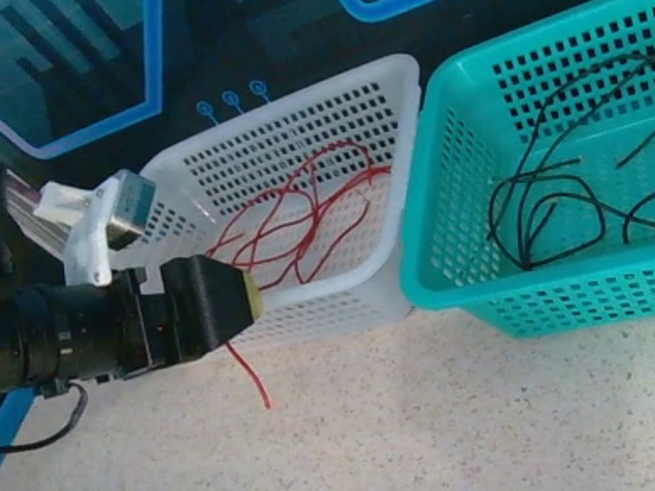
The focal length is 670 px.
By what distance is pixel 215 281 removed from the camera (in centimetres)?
40.4

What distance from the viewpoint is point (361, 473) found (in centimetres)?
47.7

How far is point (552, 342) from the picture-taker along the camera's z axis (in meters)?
0.454

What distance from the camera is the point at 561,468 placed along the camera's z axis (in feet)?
1.294

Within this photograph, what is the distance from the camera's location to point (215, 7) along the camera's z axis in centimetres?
62.6

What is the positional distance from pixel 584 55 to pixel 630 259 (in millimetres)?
240

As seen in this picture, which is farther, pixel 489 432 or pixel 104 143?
pixel 104 143

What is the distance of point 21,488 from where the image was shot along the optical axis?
703 millimetres

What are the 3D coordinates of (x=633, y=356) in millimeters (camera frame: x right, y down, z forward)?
(202, 72, 413)

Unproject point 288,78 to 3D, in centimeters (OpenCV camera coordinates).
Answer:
(-3.6, -16.0, 66.6)

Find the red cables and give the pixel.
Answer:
(313, 215)

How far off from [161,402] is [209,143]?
10.39 inches

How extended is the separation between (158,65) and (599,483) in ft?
1.847

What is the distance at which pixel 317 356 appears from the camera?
57.9cm

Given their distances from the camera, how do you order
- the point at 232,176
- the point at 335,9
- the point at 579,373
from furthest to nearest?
1. the point at 232,176
2. the point at 335,9
3. the point at 579,373

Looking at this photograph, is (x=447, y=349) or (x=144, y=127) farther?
(x=144, y=127)

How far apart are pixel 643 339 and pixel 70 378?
1.161 ft

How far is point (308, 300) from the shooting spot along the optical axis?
473 mm
